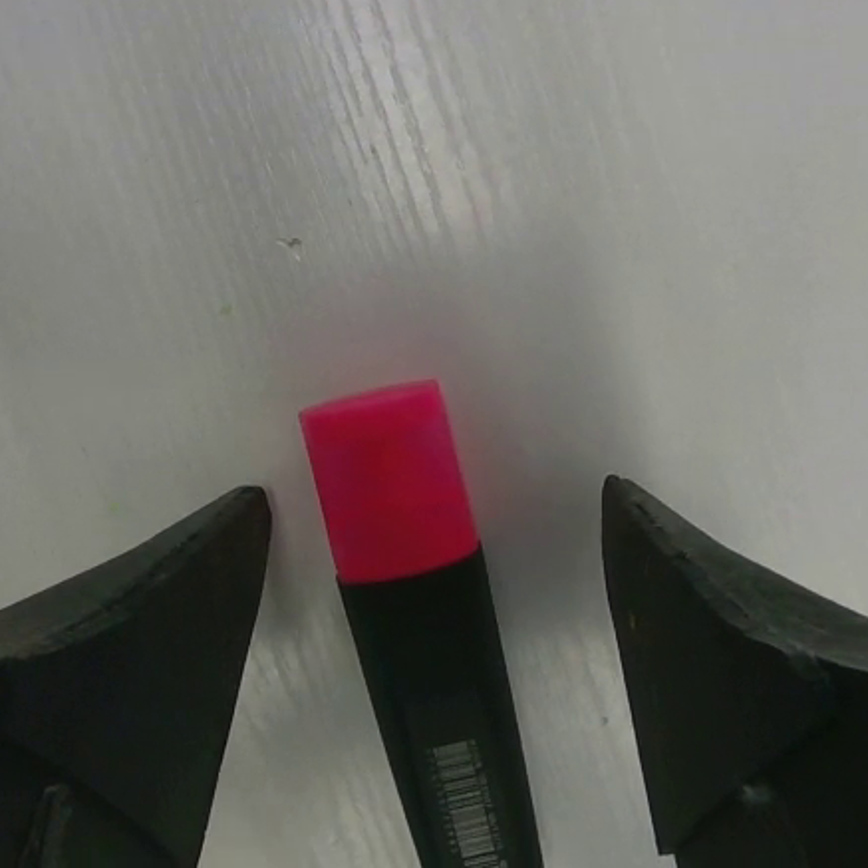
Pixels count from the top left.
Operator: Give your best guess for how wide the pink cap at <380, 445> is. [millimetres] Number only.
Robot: 26
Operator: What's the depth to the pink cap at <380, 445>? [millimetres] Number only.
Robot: 140
